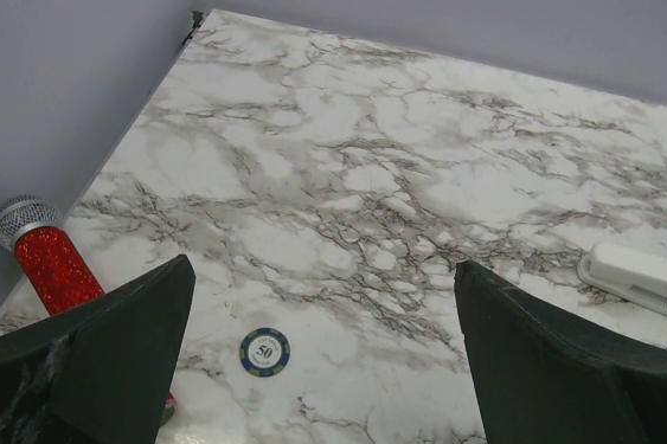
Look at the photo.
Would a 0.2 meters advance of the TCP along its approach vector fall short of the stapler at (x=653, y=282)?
No

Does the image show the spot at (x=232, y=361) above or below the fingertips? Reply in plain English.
The spot at (x=232, y=361) appears below the fingertips in the image.

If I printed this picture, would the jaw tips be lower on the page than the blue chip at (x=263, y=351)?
No.

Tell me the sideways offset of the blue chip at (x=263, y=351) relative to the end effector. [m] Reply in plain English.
Something like 0.056 meters to the left.

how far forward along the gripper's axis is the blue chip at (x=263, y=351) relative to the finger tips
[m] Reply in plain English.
Roughly 0.072 meters.

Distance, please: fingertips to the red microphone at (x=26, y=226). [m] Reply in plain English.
That's about 0.330 meters.

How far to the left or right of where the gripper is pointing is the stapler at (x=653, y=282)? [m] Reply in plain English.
From here, 0.281 meters to the right.

